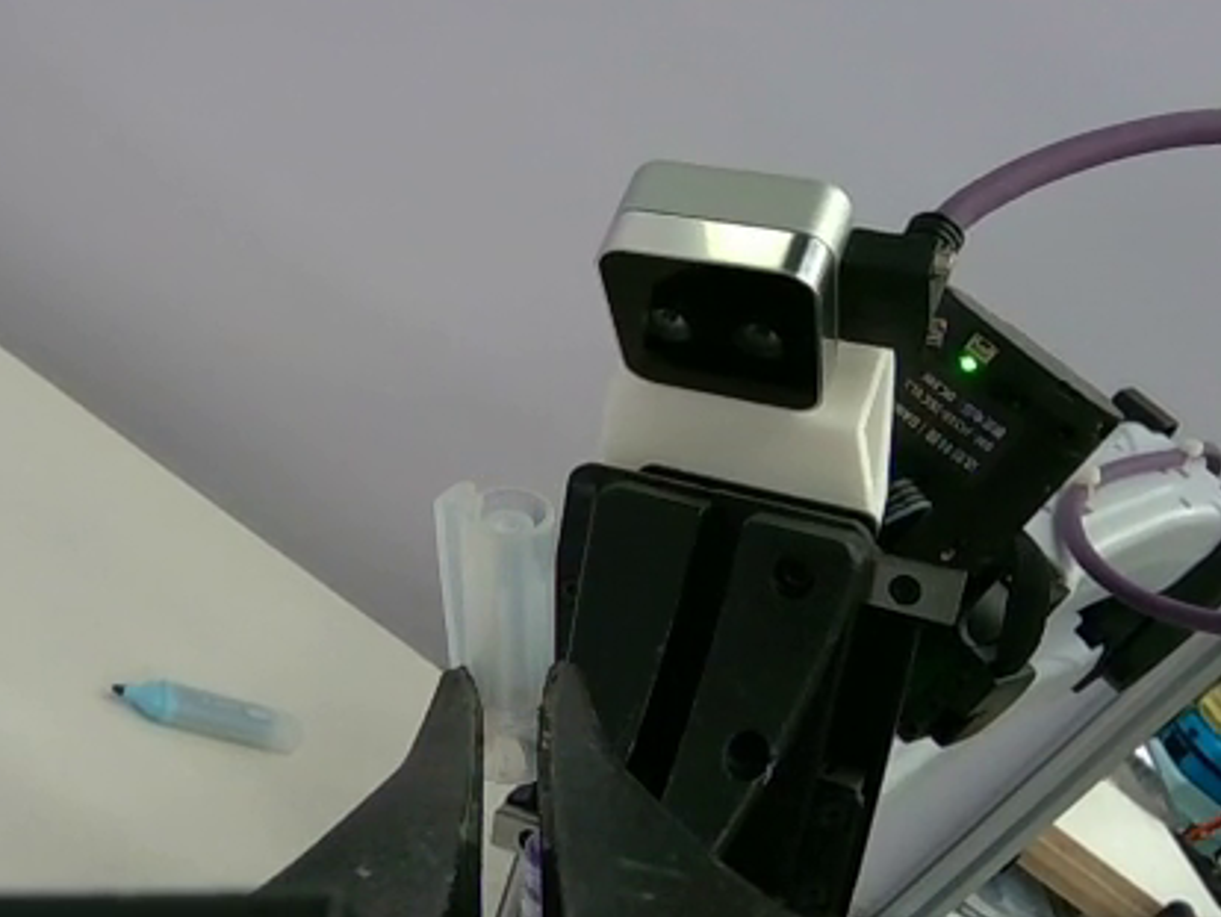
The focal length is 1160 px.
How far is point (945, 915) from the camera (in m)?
0.856
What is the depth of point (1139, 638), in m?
0.529
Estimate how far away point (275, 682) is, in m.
0.663
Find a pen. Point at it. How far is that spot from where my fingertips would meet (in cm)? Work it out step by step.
Where the fingertips would meet: at (510, 694), depth ≈ 14.9 cm
Pen: at (169, 706), depth ≈ 57.5 cm
Forward = object depth - fingertip depth = 57.5 - 14.9 = 42.6 cm
Right of the fingertips ≈ -17.5 cm
Down from the fingertips ≈ 5.9 cm
Distance = √(forward² + right² + down²) = √(42.6² + (-17.5)² + 5.9²) = 46.4 cm
